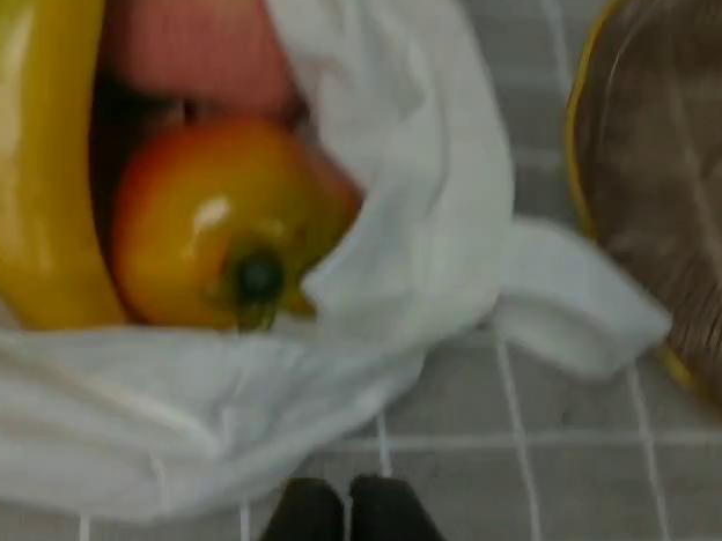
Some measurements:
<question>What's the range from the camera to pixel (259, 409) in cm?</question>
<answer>25.4 cm</answer>
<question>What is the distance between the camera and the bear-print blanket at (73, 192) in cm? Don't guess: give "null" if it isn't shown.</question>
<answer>null</answer>
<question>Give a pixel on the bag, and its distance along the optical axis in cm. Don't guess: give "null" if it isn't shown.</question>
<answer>(139, 410), 24.8 cm</answer>
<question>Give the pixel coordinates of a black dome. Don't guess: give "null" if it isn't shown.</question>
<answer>null</answer>
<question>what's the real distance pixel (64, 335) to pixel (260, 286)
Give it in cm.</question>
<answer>5.6 cm</answer>
